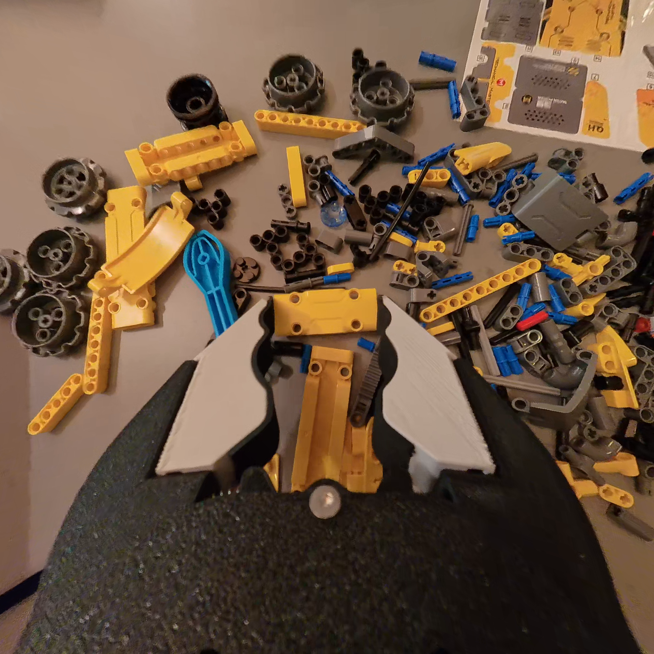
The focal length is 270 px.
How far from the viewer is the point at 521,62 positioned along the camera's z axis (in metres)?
0.178

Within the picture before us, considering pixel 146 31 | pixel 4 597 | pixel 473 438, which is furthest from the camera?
pixel 146 31

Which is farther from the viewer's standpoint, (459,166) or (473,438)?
(459,166)

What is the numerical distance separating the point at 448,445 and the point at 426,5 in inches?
11.08

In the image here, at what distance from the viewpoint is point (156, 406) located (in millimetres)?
75

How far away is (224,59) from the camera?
0.629ft

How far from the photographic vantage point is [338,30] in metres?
0.190

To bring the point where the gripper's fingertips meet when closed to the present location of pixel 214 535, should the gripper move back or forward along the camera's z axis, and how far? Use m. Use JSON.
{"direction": "back", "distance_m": 0.105}

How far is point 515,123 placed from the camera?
172 millimetres

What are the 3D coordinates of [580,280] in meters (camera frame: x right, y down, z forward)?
(0.138, -0.025, 0.149)

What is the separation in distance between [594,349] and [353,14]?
10.41 inches

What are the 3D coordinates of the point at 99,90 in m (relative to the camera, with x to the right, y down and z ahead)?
(-0.160, -0.167, 0.193)

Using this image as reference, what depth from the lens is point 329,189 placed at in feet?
0.538

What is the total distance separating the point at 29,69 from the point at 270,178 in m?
0.203

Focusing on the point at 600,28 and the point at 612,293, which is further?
the point at 600,28

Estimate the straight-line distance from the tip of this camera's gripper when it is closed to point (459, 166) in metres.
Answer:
0.109

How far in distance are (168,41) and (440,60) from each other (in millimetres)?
190

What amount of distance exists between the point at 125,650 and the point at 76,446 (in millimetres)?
168

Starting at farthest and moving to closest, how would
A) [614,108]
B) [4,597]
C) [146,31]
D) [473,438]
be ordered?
[146,31] > [614,108] > [4,597] > [473,438]

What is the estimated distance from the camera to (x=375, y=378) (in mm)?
144

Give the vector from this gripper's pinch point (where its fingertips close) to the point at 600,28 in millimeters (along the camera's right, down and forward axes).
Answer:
(178, -180, 26)

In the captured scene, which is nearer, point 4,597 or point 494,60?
point 4,597

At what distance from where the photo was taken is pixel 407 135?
6.89 inches

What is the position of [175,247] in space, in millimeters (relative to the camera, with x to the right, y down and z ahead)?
(-87, -46, 158)

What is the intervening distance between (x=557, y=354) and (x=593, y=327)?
2.5cm

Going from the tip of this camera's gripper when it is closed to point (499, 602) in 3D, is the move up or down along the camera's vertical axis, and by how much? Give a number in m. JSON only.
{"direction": "down", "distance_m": 0.055}

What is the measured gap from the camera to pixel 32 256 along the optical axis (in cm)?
16.1
